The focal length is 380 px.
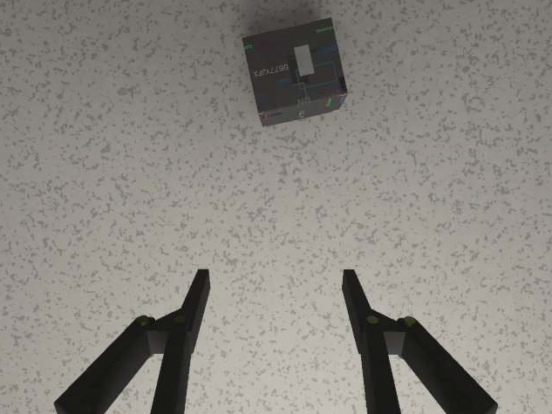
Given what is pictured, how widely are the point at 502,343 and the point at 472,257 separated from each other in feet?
0.278

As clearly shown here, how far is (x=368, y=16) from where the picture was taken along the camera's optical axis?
34.8 cm

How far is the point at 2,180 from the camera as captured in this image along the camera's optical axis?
0.360 m

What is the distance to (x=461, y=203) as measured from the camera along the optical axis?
34.8cm

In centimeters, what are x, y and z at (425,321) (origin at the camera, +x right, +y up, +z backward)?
(13.9, -10.6, -35.1)

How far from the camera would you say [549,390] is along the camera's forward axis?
13.72 inches

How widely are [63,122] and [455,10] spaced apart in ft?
1.243

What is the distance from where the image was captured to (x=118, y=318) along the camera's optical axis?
35.9 centimetres

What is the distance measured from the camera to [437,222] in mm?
349

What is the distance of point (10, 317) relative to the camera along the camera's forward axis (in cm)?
36.2

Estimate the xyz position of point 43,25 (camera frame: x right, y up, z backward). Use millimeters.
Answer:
(-220, 171, -357)

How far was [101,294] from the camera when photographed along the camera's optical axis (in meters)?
0.359

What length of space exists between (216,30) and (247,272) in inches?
8.98

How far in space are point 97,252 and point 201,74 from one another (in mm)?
194

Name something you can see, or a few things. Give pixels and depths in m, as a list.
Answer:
- box [296,71]: 0.295 m
